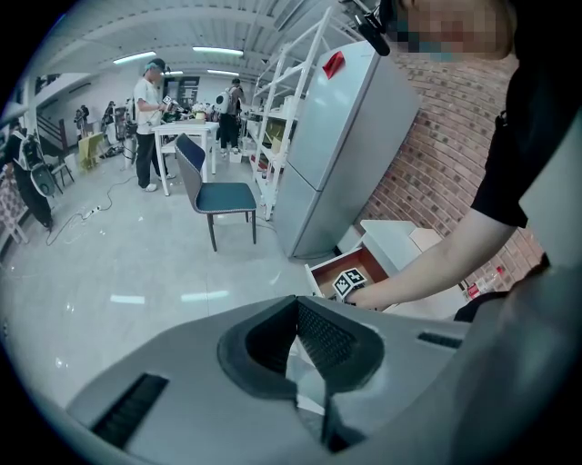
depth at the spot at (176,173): 165 cm
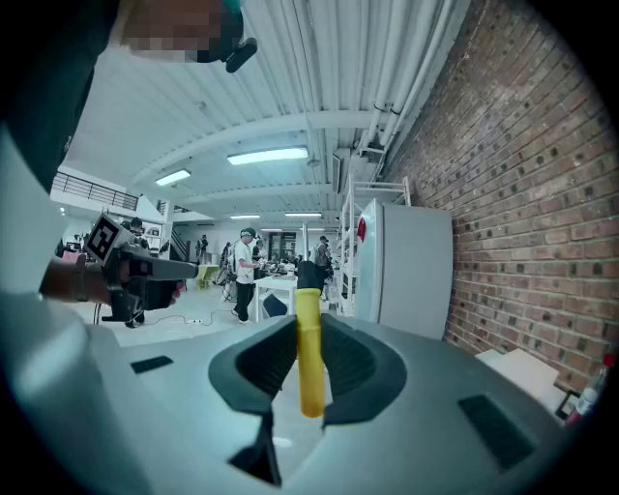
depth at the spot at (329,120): 139 cm
